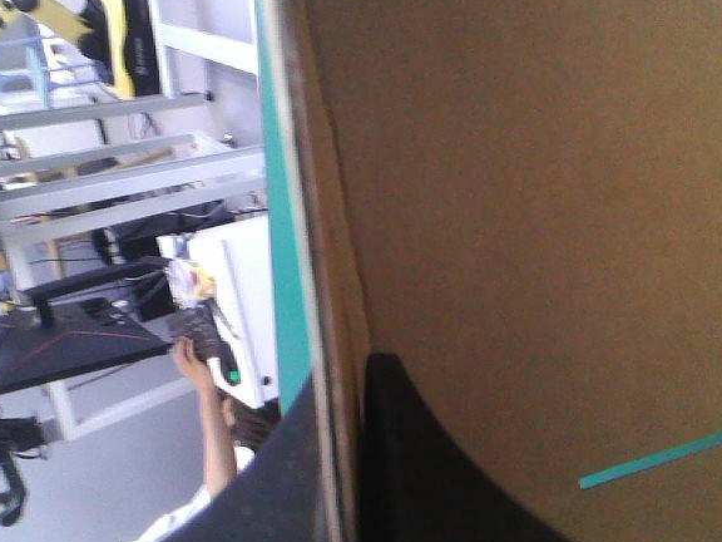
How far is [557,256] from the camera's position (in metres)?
0.17

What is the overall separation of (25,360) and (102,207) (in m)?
0.39

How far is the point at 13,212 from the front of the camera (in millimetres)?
1266

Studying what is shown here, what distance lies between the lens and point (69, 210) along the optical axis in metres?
1.36

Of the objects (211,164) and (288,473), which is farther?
(211,164)

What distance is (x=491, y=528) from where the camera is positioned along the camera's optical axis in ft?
0.22

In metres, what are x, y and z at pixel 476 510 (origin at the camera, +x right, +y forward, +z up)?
(0.013, 0.070, -0.026)

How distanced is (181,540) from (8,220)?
1.40 metres

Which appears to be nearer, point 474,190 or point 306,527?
point 306,527

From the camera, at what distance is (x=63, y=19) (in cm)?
251.6

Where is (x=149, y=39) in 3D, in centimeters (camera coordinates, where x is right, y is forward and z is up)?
(-85.6, 248.2, 94.0)

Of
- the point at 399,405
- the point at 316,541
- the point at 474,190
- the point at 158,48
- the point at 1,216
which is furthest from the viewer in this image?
the point at 158,48

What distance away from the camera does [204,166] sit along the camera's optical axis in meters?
1.48

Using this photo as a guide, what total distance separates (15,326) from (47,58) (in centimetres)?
228.6

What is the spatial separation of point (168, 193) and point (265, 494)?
1.50 meters

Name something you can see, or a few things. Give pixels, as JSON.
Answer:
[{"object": "box", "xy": [527, 195]}]

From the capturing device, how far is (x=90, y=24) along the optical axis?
256.4 cm

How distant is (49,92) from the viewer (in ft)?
9.47
